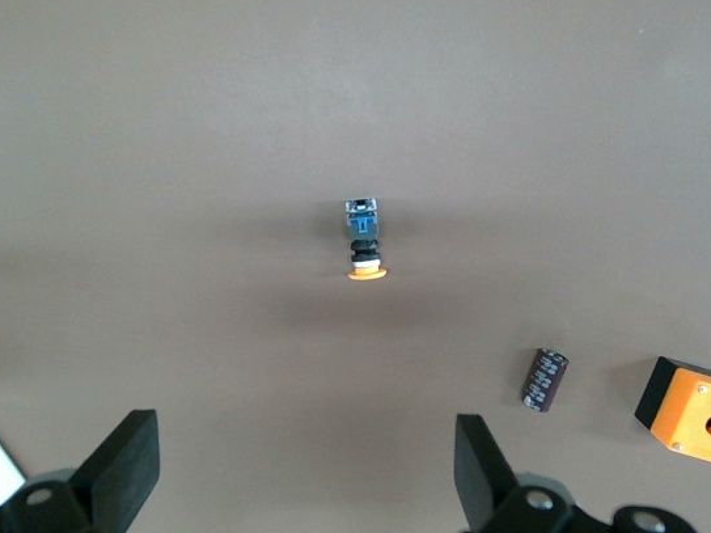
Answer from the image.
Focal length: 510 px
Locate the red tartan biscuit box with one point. This photo doesn't show any red tartan biscuit box.
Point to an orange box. (697, 410)
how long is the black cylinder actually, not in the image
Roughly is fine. Around 3 inches long.
